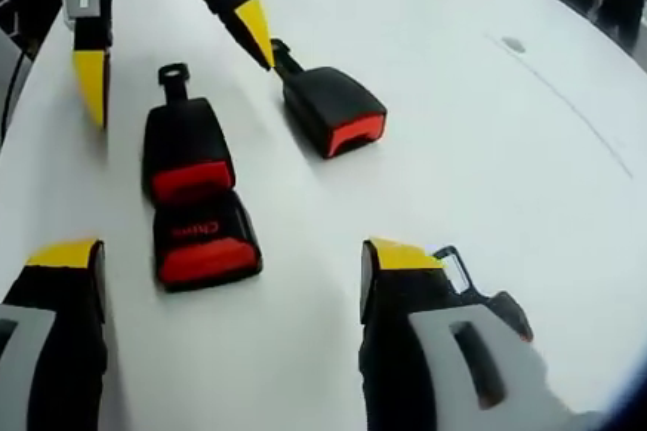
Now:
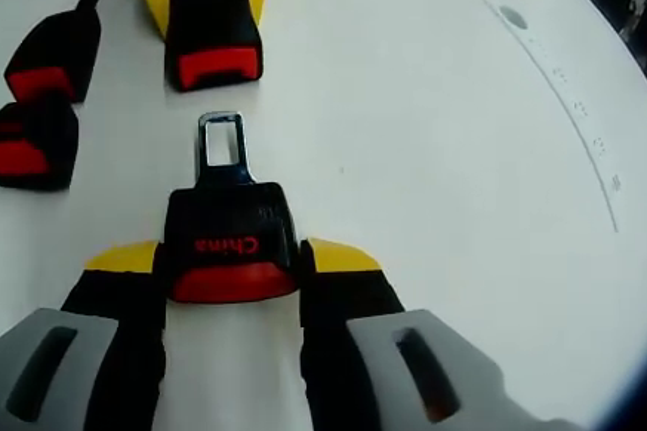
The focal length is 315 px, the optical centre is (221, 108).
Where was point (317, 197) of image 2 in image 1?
[442, 201]
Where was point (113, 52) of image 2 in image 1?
[226, 121]
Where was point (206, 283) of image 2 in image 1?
moved
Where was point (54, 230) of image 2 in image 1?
[249, 294]
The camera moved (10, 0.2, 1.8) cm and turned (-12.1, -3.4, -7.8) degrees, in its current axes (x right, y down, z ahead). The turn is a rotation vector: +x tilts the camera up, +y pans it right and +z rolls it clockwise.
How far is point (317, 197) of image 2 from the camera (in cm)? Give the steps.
Match in image 1: (442, 201)
Lens distortion: too large to triangulate
Depth by eye ≈ 14.7 cm
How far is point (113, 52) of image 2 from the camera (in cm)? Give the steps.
Match in image 1: (226, 121)
Lens distortion: small
Without the rotation = (226, 121) rotated by (12.1, 3.4, 7.8) degrees = (248, 56)
Disparity in x = 248 − 113 = 135 px
Pixels from centre = 248 − 221 = 27 px
Depth = (focal length × move right − pixels from centre × move ahead) ÷ disparity = (315 × 10 − 27 × 1.8) ÷ 135 = (3150 − 48.6) ÷ 135 = 3101.4 ÷ 135 = 23.0 cm
